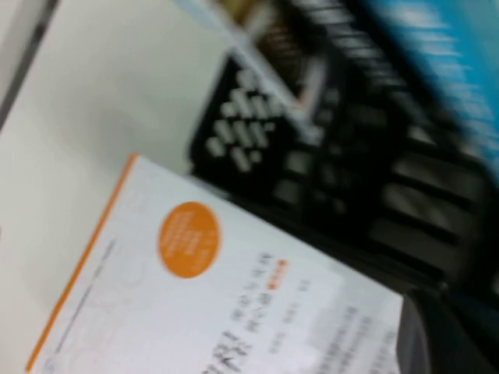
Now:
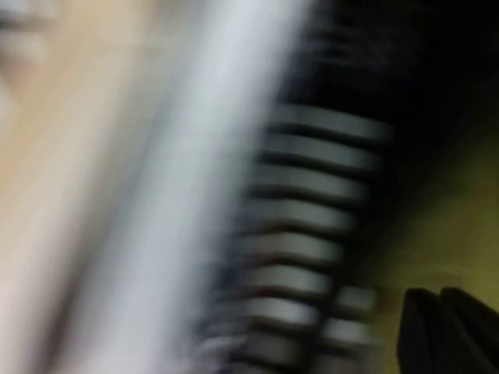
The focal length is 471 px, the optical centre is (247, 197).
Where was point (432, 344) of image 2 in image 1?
on the gripper
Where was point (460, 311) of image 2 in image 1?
on the gripper
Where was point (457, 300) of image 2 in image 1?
on the gripper
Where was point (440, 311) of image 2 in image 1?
on the gripper
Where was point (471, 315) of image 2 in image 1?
on the gripper
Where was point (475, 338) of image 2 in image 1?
on the gripper
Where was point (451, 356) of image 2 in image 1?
on the gripper
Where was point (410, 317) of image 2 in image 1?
on the gripper
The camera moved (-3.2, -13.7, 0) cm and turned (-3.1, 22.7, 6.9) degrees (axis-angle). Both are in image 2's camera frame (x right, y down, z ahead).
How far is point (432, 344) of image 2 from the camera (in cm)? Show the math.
In image 1: it moves with the camera, so can't triangulate
Depth: about 9.0 cm
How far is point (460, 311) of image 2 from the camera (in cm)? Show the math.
In image 1: it moves with the camera, so can't triangulate
Depth: about 10.2 cm
